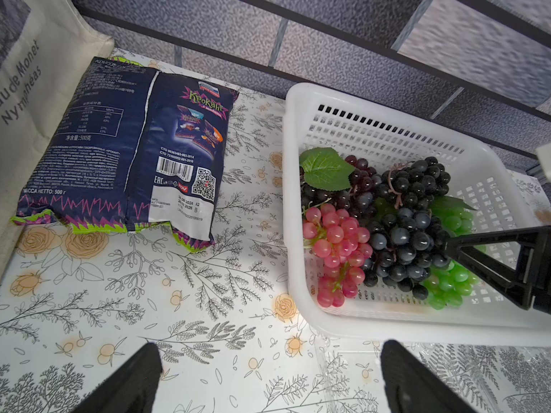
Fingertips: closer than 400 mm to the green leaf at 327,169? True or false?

True

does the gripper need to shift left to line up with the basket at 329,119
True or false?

False

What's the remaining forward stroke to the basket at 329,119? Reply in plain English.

In the gripper's forward direction, the gap from the tips to the basket at 329,119 measures 10.8 in.

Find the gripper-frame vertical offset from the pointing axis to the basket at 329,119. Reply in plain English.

For the arm to point straight at the basket at 329,119, its up/down shift in the end effector's frame is 1.9 in up.

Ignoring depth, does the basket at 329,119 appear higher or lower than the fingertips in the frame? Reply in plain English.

In the frame, the basket at 329,119 appears higher than the fingertips.

